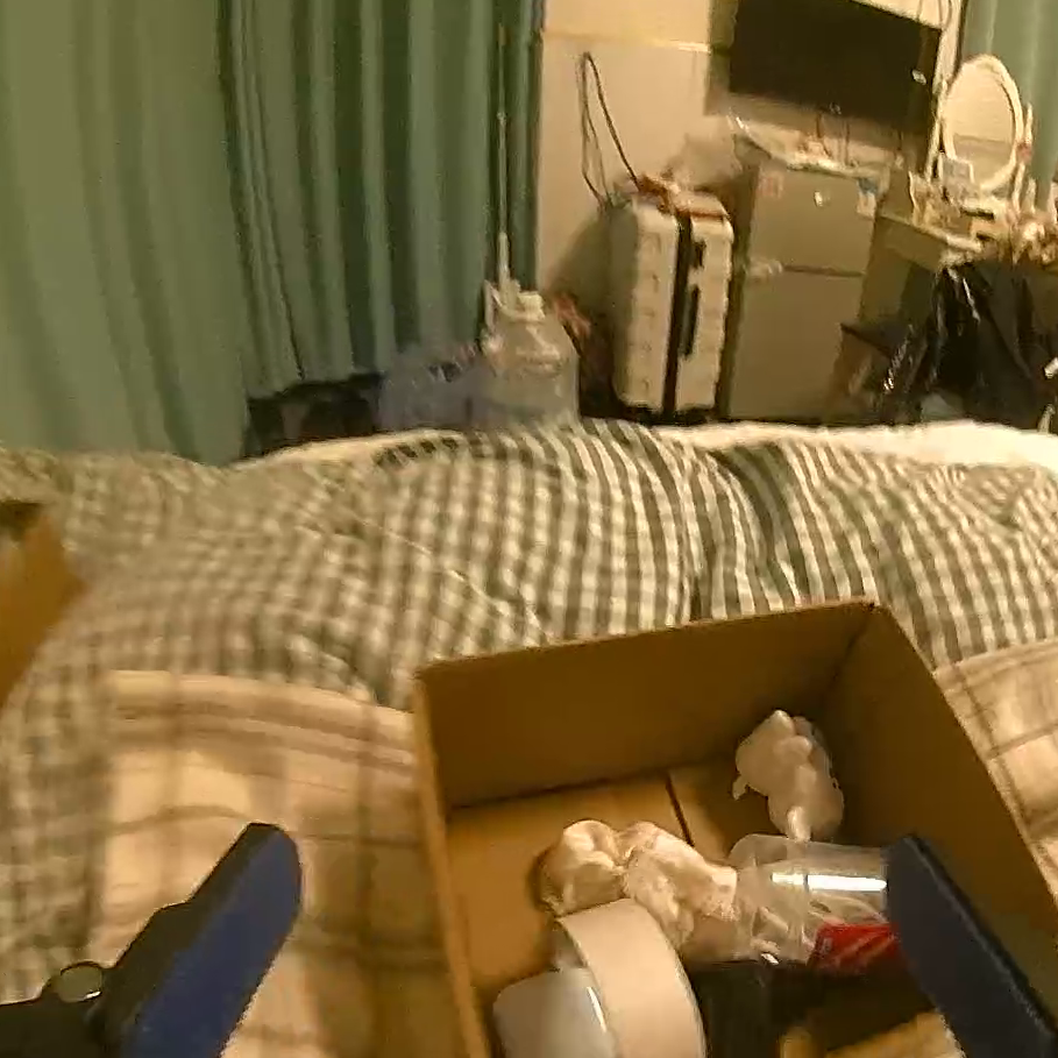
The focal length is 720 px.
Q1. Cutting away the image from the bottom up, is the white tape roll gone before the white plush toy?
A1. Yes.

Q2. If you kept only the pixel columns with index above width / 2, would the white plush toy still be visible?
A2. Yes.

Q3. Would cropping away the right half of this picture keep the white plush toy in view?
A3. No.

